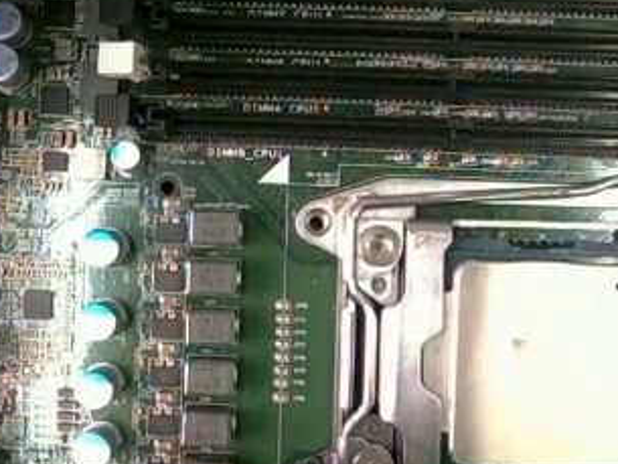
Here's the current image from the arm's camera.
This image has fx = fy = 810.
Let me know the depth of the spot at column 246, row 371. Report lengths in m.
The spot at column 246, row 371 sits 0.170m from the camera.
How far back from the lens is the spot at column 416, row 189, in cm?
The estimated depth of the spot at column 416, row 189 from the camera is 17.2cm.
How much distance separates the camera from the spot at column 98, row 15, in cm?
From where the picture was taken, the spot at column 98, row 15 is about 15.4cm away.
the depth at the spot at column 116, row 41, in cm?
The estimated depth of the spot at column 116, row 41 from the camera is 16.5cm.
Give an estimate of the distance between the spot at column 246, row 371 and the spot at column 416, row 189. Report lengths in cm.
Straight-line distance, the spot at column 246, row 371 to the spot at column 416, row 189: 5.3cm.
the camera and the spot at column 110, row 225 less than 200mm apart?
Yes.
